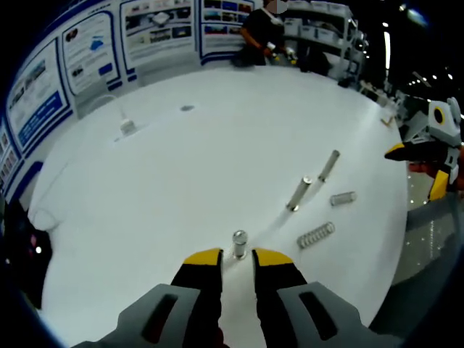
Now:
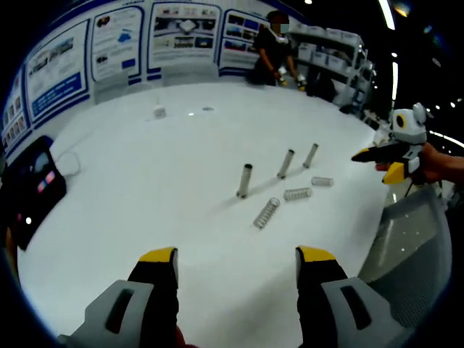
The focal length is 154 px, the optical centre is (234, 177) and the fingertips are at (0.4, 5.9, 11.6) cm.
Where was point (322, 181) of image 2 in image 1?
[343, 198]
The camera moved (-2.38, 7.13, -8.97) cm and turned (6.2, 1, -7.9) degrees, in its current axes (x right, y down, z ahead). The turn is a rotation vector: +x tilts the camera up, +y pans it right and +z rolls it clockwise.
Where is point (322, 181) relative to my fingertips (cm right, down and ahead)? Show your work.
Same point in image 1: (343, 198)
Lens distortion: too large to triangulate
Estimated depth ≈ 27.7 cm
Right of the camera ≈ 18.1 cm
Down from the camera ≈ 0.8 cm
Offset = (right, down, depth) - fingertips = (18.1, 0.8, 27.7) - (0.4, 5.9, 11.6) = (17.7, -5.1, 16.1) cm
Between the fingers? no
